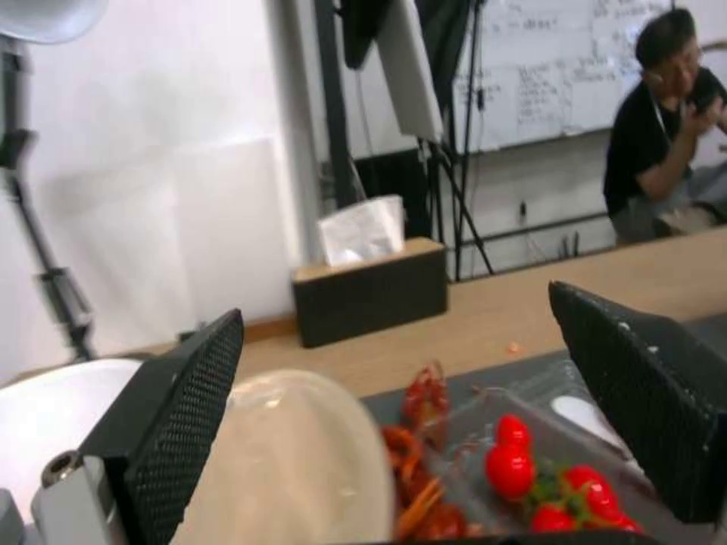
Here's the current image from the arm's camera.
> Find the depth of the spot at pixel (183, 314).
~61.0 centimetres
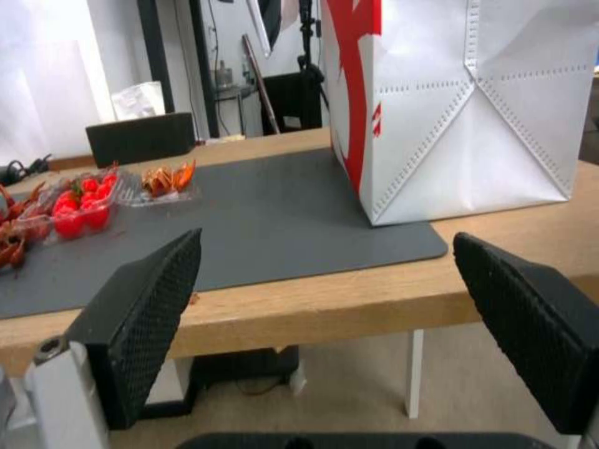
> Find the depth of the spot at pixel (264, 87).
~258.4 centimetres
